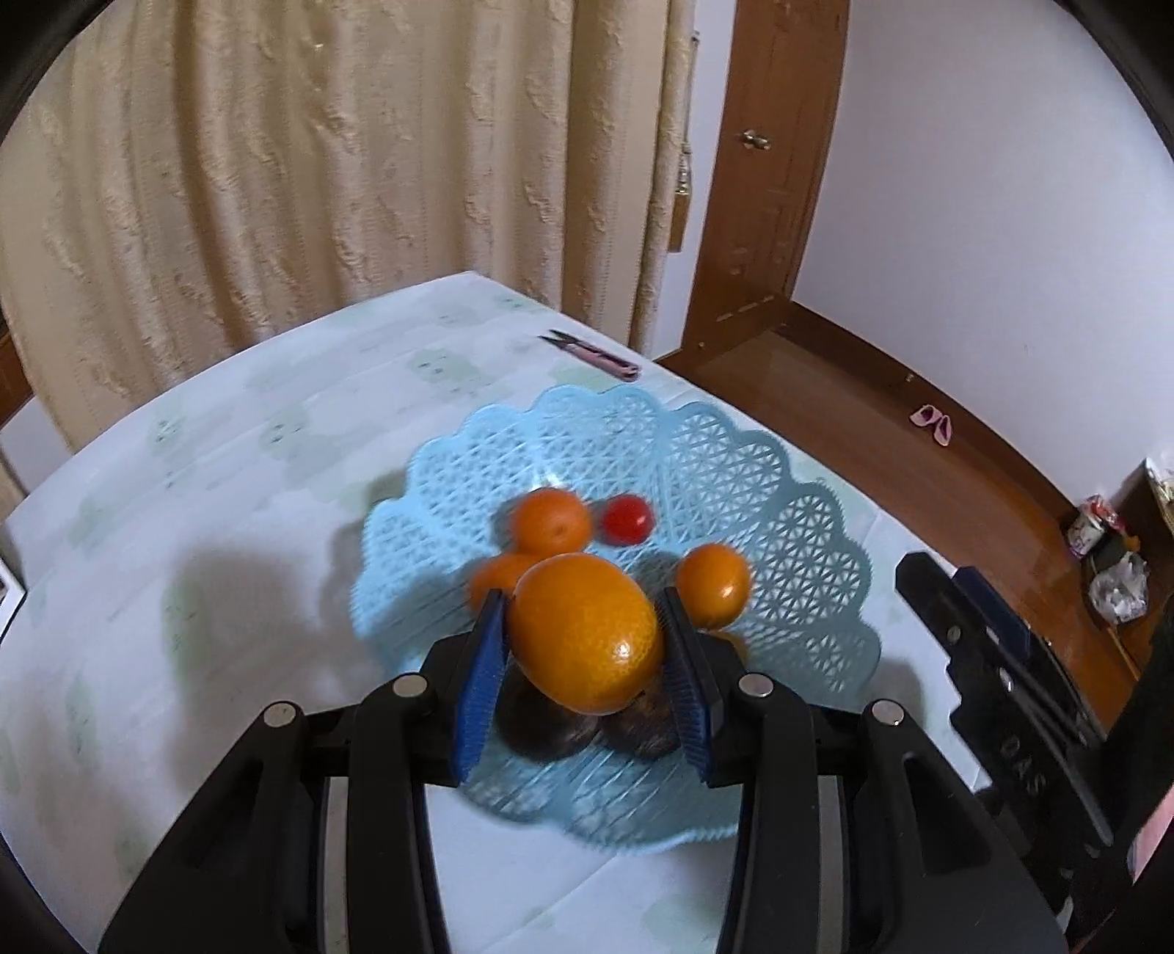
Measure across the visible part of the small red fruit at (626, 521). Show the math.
Actual span: about 2.7 cm
Opposite edges: (626, 493), (626, 547)
Span in the image = 547 - 493 = 54 px
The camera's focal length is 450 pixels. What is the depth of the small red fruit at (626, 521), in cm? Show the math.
Distance from the camera = focal length * actual span / span in the image = 450 * 2.7 / 54 = 22.5 cm
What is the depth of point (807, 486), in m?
0.20
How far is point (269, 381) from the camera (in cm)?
32.2
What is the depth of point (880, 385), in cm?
195.6
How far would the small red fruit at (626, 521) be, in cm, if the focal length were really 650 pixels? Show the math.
Distance from the camera = focal length * actual span / span in the image = 650 * 2.7 / 54 = 32.5 cm
